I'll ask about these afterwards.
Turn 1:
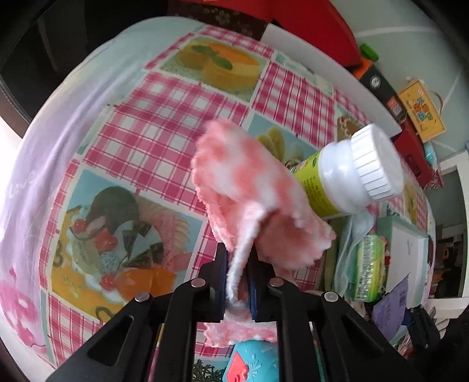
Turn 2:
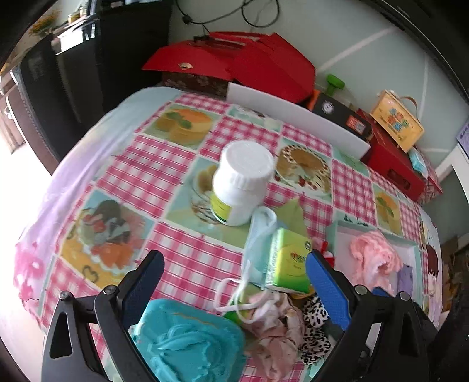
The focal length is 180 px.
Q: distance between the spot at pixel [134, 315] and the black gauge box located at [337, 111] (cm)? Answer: 49.0
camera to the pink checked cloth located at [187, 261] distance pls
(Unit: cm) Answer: 19.9
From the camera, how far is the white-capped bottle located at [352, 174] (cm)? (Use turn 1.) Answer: 9.1
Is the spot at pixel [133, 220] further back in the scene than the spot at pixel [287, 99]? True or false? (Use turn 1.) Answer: False.
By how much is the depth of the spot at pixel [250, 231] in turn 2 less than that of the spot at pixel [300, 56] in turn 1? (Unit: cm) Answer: 6.4
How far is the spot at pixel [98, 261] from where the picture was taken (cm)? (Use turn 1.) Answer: 10.0
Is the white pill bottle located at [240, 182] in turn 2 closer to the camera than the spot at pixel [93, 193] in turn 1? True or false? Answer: False.
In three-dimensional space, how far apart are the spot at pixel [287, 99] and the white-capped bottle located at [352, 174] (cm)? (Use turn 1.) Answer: 15.2
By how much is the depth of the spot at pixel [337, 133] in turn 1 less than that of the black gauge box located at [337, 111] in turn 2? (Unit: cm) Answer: 13.2
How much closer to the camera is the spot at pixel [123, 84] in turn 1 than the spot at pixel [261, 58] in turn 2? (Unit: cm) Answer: 17.8
